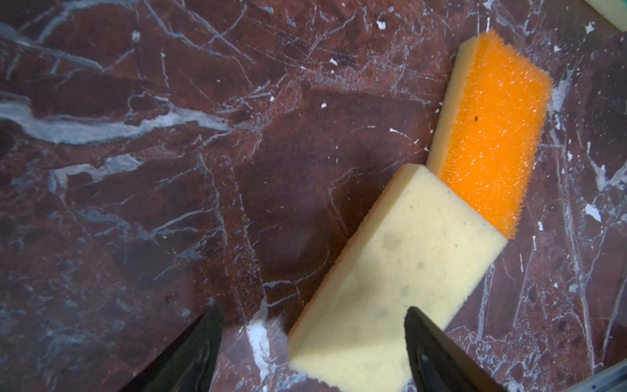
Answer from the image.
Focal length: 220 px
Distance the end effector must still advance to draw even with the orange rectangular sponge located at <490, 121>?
85 millimeters
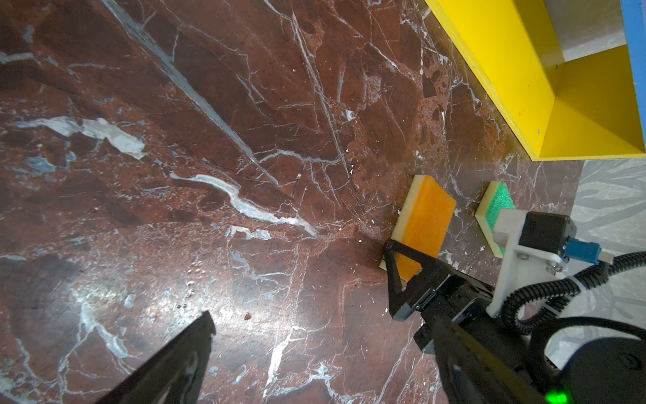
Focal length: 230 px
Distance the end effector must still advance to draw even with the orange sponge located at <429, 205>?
173 millimeters
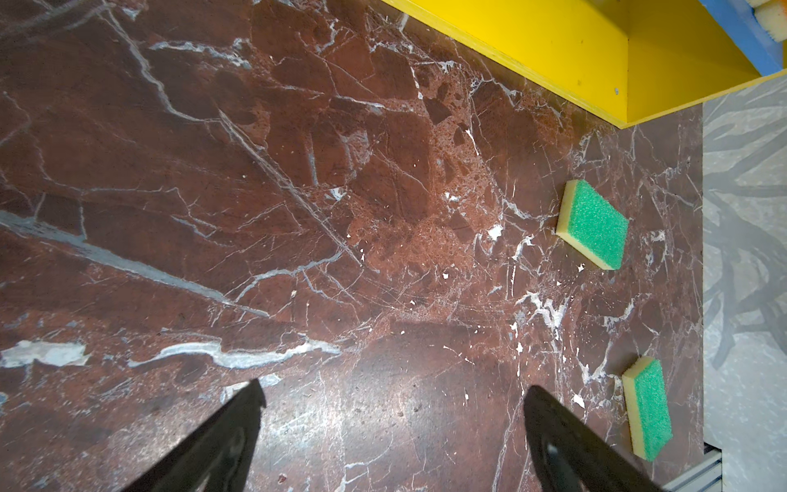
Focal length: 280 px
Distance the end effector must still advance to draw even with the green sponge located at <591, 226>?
249 millimeters
